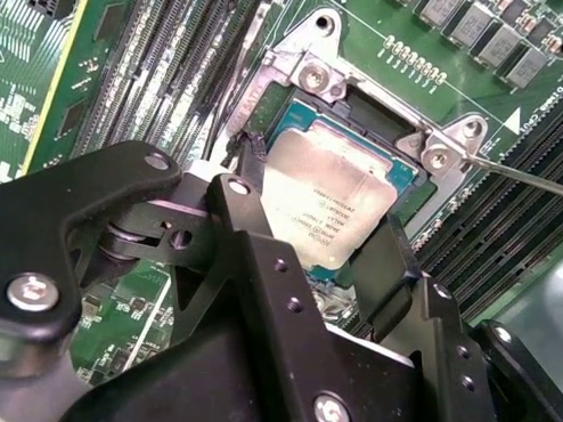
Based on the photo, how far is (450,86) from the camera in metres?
0.137

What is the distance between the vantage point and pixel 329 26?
0.130m

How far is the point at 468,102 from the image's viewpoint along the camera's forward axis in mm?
139

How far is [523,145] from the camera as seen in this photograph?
0.146 m

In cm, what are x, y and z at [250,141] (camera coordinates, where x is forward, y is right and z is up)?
(14.0, -1.0, 2.1)

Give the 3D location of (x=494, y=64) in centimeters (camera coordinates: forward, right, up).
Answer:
(12.7, 6.0, 4.1)

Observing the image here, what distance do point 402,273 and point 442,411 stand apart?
2.12 inches

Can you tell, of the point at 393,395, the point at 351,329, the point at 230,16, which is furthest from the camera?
the point at 351,329

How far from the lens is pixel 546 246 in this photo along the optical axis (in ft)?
0.528

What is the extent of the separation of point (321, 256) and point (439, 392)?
3.12 inches

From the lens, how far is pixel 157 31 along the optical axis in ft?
0.428

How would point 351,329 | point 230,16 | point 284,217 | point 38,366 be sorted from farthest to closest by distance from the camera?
point 351,329
point 284,217
point 230,16
point 38,366

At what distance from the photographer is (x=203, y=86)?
13.8 centimetres

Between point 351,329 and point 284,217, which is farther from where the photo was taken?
point 351,329

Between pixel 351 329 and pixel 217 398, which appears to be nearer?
pixel 217 398

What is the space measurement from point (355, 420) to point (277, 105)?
100 mm

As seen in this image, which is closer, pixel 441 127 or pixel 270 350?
pixel 270 350

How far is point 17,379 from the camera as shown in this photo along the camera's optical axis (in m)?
0.061

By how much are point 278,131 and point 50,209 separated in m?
0.077

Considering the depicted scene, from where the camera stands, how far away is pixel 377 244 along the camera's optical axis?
15.0cm

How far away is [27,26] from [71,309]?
0.106 meters

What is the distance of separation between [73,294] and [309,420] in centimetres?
3.9

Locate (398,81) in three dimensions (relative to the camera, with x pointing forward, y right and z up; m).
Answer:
(0.137, 0.035, 0.039)
